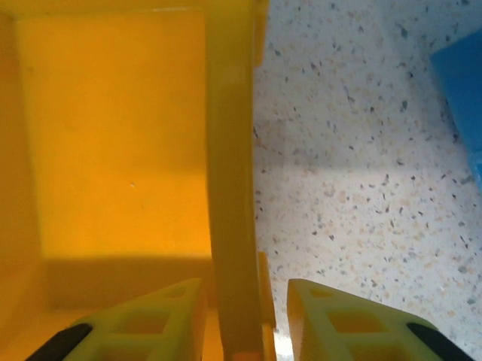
Measure how far the orange container at (230, 150) sits above or below the gripper's centerline in the wrist view. (in centimetres) 5.2 up
teleop check: sideways distance from claw to the orange container at (230, 150)? (in centimetres) 0.4 left
